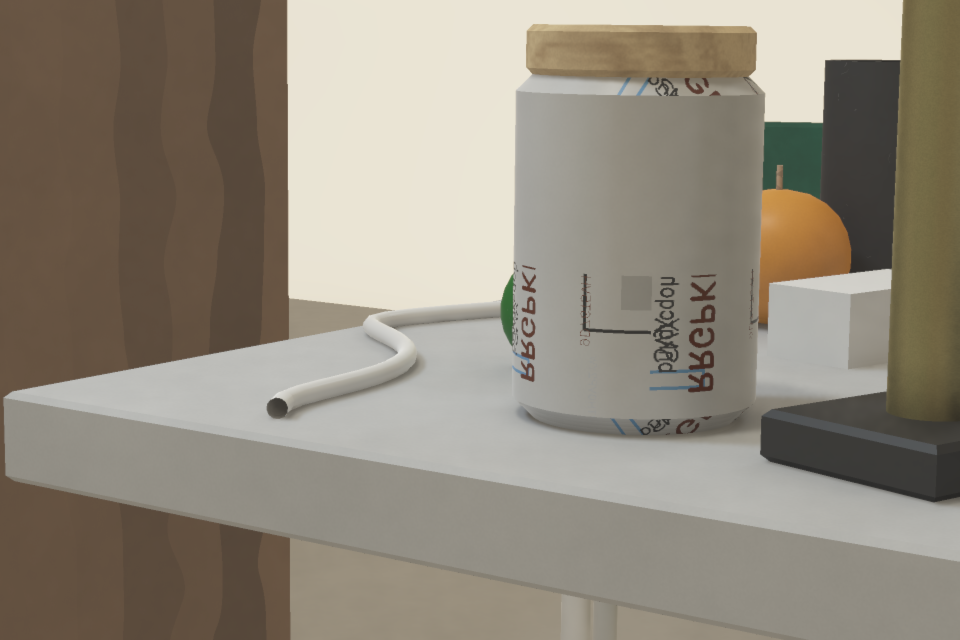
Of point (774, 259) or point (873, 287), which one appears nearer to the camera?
point (873, 287)

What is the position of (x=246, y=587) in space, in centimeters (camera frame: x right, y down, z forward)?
(-15.1, 17.3, 125.8)

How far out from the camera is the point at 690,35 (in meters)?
0.561

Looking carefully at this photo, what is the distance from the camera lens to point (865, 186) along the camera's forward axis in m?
0.810

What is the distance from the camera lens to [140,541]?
1174 mm

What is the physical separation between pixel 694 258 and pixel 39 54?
0.604 metres

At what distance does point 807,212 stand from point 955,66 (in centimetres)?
26.4

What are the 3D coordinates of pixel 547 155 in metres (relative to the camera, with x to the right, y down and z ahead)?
(0.020, -0.048, 0.575)

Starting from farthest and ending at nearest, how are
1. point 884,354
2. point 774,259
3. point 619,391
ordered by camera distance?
point 774,259 → point 884,354 → point 619,391

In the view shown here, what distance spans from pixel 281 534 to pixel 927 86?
225 mm

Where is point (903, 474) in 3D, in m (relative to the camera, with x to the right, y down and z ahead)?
(0.110, 0.040, 0.505)

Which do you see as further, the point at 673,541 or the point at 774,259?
the point at 774,259

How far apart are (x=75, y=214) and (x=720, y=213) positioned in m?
0.615

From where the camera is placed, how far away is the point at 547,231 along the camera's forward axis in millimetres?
577

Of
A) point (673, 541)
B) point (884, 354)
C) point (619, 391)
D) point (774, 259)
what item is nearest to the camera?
point (673, 541)

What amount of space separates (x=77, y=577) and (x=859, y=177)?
1.802ft

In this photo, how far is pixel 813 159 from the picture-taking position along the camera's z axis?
2.127m

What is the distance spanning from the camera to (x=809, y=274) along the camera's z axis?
772mm

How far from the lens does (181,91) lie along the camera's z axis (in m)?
1.167

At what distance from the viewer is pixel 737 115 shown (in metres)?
0.570

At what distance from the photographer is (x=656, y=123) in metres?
0.560

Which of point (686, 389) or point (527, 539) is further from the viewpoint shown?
point (686, 389)

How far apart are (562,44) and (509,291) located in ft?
0.418
